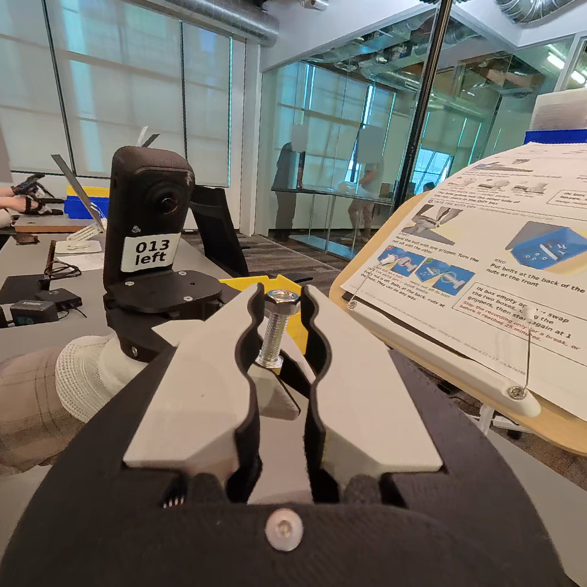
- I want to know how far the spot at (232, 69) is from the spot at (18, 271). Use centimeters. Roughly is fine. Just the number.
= 512
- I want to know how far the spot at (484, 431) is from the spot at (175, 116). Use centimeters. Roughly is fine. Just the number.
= 557
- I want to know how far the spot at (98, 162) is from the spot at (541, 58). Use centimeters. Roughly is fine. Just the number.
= 537
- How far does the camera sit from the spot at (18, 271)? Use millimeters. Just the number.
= 1015
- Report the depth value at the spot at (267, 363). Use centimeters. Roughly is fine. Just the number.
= 16
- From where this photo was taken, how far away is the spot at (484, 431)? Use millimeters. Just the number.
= 313
